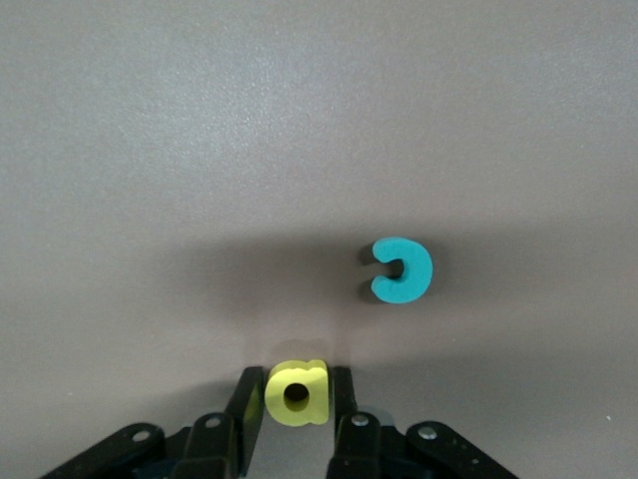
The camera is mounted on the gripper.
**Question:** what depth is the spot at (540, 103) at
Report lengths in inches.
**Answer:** The depth of the spot at (540, 103) is 5.6 inches.

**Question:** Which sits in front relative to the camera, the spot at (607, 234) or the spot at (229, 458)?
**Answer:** In this photo, of the spot at (607, 234) and the spot at (229, 458), the one closer to the camera is the spot at (229, 458).

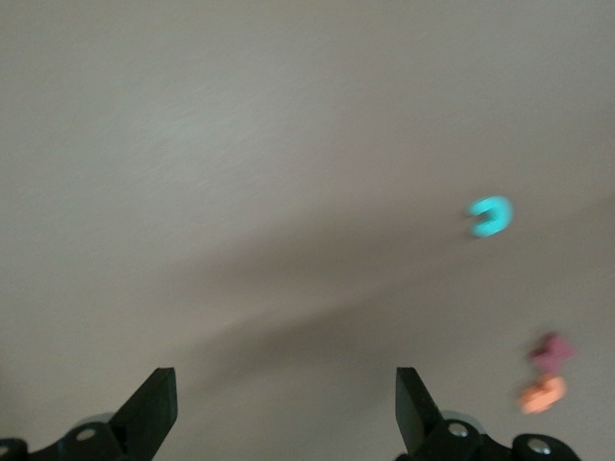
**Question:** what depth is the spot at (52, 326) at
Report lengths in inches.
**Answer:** The depth of the spot at (52, 326) is 9.1 inches.

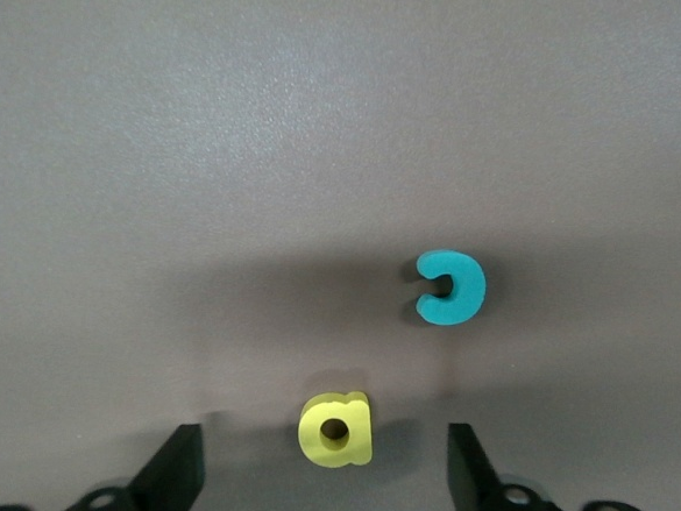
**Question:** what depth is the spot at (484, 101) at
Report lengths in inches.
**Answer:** The depth of the spot at (484, 101) is 5.7 inches.

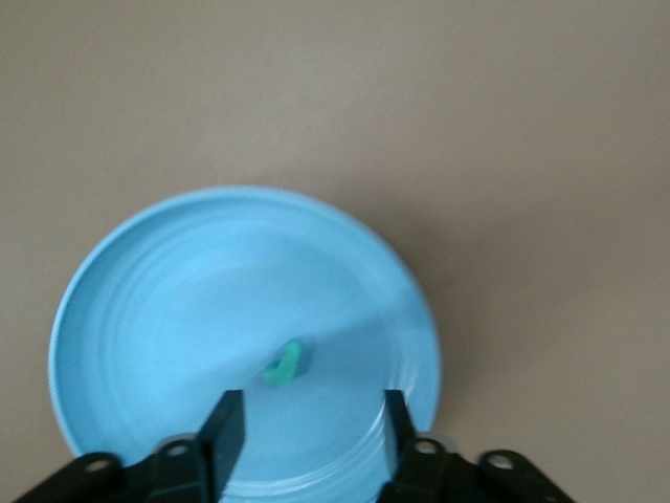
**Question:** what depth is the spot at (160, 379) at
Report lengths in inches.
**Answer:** The depth of the spot at (160, 379) is 8.9 inches.

